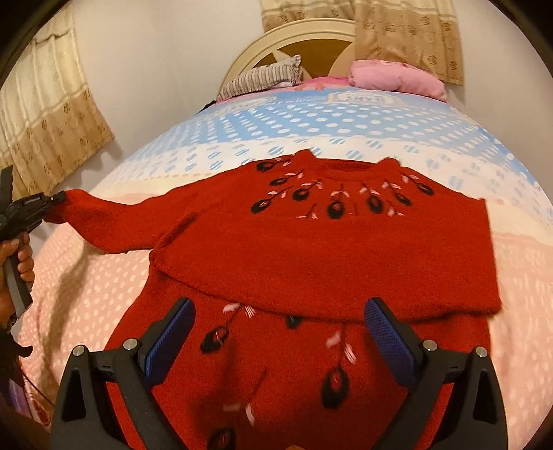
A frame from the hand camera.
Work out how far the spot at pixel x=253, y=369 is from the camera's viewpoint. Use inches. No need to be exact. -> 5 in.
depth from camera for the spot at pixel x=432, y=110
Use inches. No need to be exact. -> 21 in.
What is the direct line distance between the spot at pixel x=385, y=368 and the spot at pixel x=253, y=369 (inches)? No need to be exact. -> 4 in.
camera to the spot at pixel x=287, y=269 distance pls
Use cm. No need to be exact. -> 19 cm.
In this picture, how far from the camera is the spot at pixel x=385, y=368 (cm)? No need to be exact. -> 11 cm.
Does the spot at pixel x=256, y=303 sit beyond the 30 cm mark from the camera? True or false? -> False.
